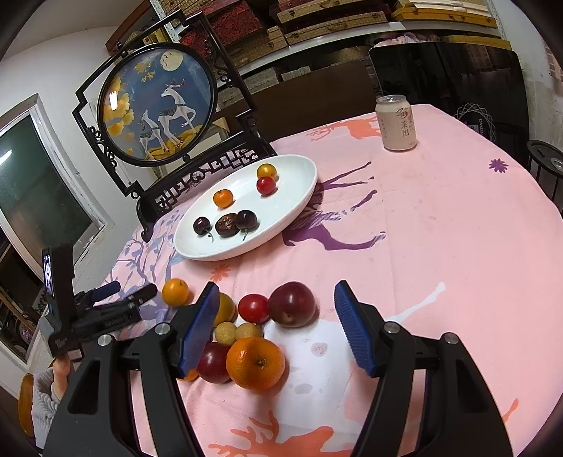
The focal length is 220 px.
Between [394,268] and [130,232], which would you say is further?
[130,232]

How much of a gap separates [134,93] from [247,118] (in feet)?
0.936

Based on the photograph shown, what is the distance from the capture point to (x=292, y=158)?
38.1 cm

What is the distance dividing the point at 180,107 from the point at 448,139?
552mm

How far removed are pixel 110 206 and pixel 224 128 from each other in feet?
2.911

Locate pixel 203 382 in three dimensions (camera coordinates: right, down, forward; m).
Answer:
(-0.075, 0.149, 0.163)

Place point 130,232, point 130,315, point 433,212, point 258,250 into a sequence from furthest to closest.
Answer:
point 130,232
point 258,250
point 433,212
point 130,315

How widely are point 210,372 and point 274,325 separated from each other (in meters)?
0.073

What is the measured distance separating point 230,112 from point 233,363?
4.139 feet

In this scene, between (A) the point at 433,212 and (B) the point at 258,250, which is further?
(B) the point at 258,250

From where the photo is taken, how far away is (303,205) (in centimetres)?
26.4

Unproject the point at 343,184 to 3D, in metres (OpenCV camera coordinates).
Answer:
(0.091, -0.065, 0.309)

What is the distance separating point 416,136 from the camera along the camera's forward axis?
0.331 m

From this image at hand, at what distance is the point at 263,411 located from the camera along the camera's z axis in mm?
128

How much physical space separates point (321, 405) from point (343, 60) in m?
1.265

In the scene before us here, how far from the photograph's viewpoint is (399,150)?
1.036 ft

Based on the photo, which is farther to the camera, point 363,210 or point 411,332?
point 363,210

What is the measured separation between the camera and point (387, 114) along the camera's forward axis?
0.285m

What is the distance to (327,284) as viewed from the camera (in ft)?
0.661

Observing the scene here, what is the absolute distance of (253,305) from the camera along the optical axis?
188mm

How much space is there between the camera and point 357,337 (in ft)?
0.268

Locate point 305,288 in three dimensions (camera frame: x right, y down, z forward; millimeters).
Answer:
(20, 49, 175)

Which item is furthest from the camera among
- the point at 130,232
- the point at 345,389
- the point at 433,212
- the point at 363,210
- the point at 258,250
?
the point at 130,232
